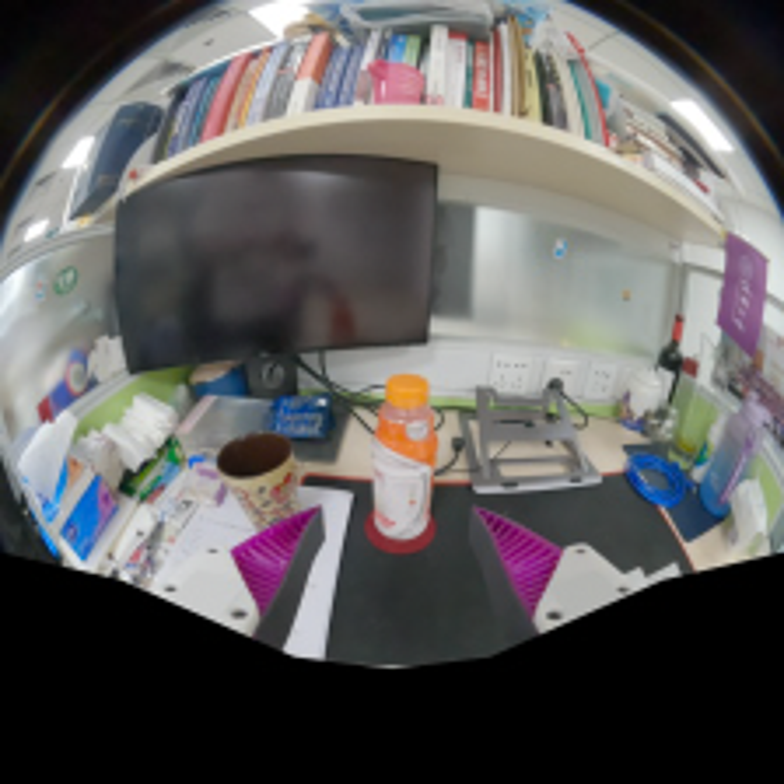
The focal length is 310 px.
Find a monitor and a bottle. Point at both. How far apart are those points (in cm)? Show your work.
Monitor: at (239, 264), depth ≈ 38.9 cm
Bottle: at (407, 442), depth ≈ 27.1 cm
Difference across the image ≈ 34.0 cm
Depth difference = 38.9 − 27.1 = 11.8 cm
Distance = √(difference across the image² + depth difference²) = √(34.0² + 11.8²) = 36.0 cm
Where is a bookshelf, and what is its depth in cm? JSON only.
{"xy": [467, 141], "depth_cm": 27.7}
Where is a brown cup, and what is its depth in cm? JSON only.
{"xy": [271, 460], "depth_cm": 34.9}
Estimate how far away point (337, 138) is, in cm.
28.1
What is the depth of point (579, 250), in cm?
47.9
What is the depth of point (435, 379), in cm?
59.5
